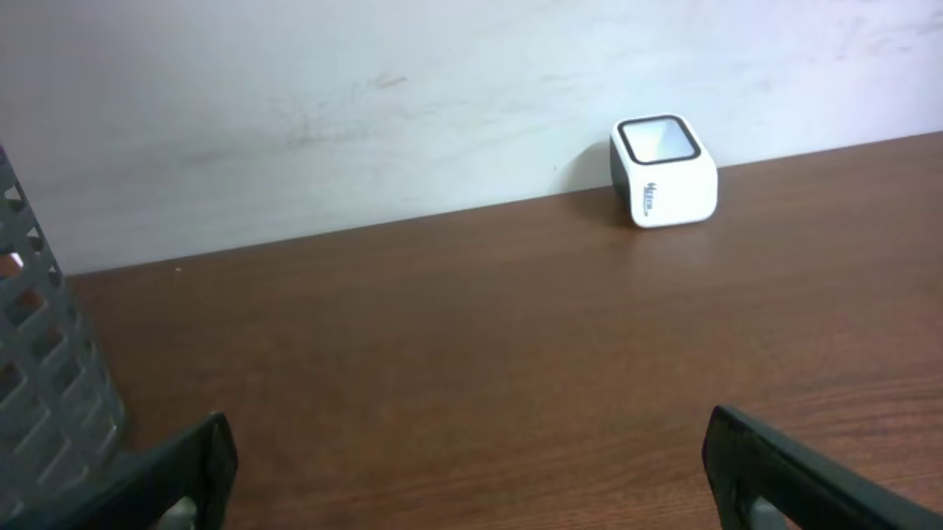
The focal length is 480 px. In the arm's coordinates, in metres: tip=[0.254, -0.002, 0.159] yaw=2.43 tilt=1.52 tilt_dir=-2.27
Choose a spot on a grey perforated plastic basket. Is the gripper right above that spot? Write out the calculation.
Grey perforated plastic basket: at (61, 402)
Going straight down, the gripper lands: below the picture
Error right in the picture ≈ -0.249 m
Error up in the picture ≈ 0.129 m
Picture right, in the arm's axes = (cos(yaw), sin(yaw)) = (cos(2.43), sin(2.43)) = (-0.757, 0.653)
Picture up, in the arm's axes = (-sin(yaw), cos(yaw)) = (-0.653, -0.757)
Move = error right × picture right + error up × picture up = -0.249 × (-0.757, 0.653) + 0.129 × (-0.653, -0.757) = (0.104, -0.260) m
Target = tip + move = (0.254, -0.002) + (0.104, -0.260) = (0.358, -0.262) m
Distance to move = √(0.104² + (-0.260)²) = 0.280 m
Lined up (within 0.02 m)? 0.280 ≥ 0.02, so no
